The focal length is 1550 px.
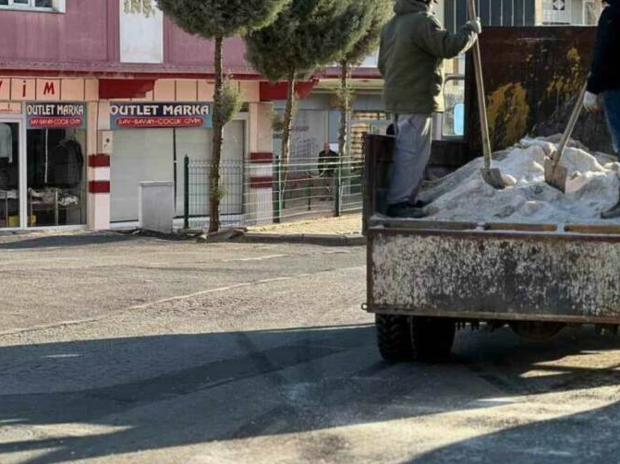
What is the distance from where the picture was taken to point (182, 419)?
9.11m

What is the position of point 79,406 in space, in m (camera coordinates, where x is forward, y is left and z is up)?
(9.57, 1.42, -1.07)

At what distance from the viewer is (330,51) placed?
30.0 meters

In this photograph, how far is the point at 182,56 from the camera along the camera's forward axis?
100 feet

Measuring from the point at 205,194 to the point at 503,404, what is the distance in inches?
778

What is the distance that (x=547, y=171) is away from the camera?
11089mm

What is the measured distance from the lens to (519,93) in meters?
13.0

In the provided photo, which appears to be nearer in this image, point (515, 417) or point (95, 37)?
point (515, 417)

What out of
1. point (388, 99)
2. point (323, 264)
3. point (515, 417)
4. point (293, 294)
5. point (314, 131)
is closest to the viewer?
point (515, 417)

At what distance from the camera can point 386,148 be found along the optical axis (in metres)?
11.2

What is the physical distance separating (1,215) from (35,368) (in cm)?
1795

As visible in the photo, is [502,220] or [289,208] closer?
[502,220]

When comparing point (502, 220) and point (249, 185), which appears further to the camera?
point (249, 185)

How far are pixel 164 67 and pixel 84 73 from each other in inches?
74.5

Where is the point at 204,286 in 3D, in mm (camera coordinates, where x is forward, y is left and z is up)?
(16823, 1139, -590)

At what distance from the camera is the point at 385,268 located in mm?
10416

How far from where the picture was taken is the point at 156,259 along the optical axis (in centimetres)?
2106

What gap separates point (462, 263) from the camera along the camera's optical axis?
1022 centimetres

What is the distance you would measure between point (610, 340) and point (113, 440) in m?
5.35

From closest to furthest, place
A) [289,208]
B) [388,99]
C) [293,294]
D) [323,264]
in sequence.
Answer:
[388,99] → [293,294] → [323,264] → [289,208]

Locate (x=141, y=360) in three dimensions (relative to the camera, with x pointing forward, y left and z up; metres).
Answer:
(11.45, 1.24, -0.95)

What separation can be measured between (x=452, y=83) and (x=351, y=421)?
35.8 m

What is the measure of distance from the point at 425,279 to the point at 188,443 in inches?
99.9
